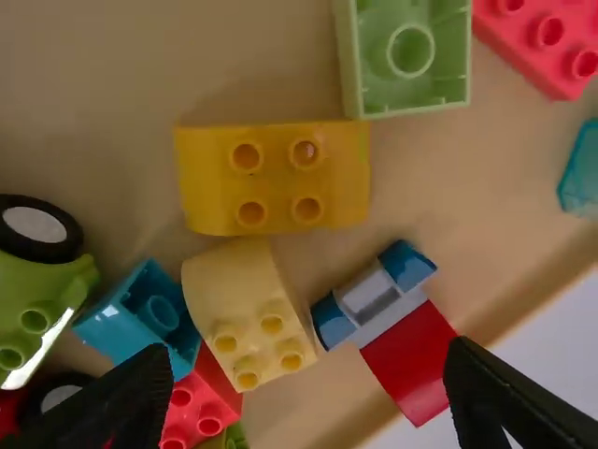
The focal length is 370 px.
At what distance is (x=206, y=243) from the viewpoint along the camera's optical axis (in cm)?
13.4

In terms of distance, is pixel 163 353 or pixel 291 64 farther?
pixel 291 64

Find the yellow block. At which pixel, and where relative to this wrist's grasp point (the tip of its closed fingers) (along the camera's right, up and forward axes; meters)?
[272, 179], offset (-0.011, 0.049, 0.012)

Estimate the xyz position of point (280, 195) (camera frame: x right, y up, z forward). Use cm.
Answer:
(-0.8, 1.0, 10.9)

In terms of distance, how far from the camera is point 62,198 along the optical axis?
0.407 feet

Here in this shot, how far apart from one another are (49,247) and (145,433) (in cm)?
7.1

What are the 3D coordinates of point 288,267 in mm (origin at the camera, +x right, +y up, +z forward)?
(-7, -15, 140)

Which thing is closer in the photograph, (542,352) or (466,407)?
(466,407)

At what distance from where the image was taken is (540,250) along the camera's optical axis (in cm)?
14.8

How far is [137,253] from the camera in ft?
0.436

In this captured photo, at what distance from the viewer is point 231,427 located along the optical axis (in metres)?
0.160

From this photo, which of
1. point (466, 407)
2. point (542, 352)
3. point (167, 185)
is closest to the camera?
point (466, 407)

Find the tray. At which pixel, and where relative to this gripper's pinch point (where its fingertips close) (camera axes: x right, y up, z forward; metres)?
(85,84), offset (-0.070, 0.080, 0.019)

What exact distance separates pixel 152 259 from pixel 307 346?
0.210 feet

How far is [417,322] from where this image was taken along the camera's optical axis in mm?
132

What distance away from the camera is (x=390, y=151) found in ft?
0.425

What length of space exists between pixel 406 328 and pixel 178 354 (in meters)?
0.080

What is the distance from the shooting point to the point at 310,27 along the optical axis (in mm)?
114

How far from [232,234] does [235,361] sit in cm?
4.7
